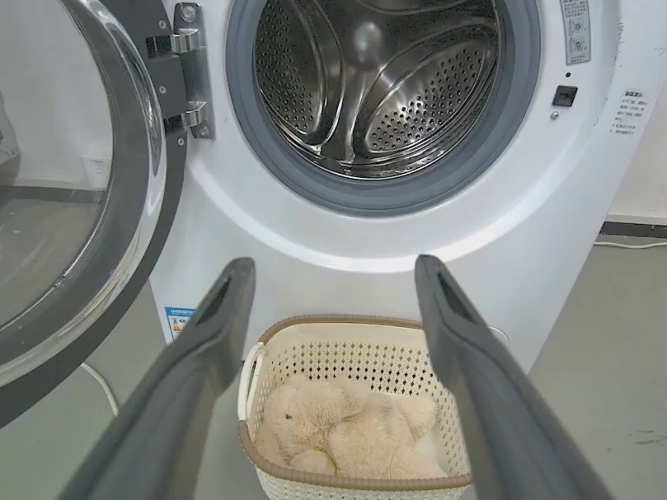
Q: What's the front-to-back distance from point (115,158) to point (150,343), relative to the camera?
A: 39.1 centimeters
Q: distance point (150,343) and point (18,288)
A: 43.3 centimeters
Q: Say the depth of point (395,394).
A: 63.3 centimeters
